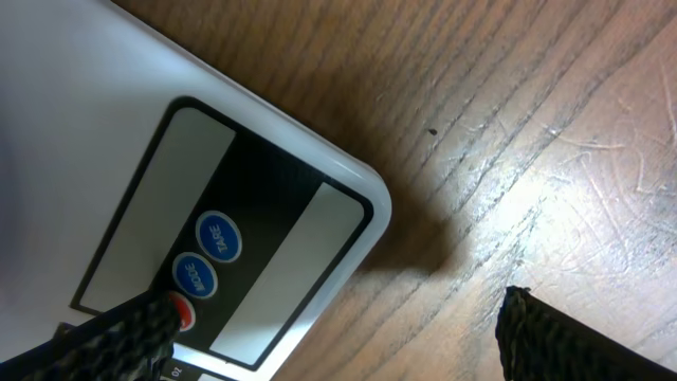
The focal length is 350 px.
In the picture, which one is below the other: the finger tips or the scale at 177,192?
the finger tips
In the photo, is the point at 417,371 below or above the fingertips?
below
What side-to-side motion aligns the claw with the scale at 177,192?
3.8 centimetres left
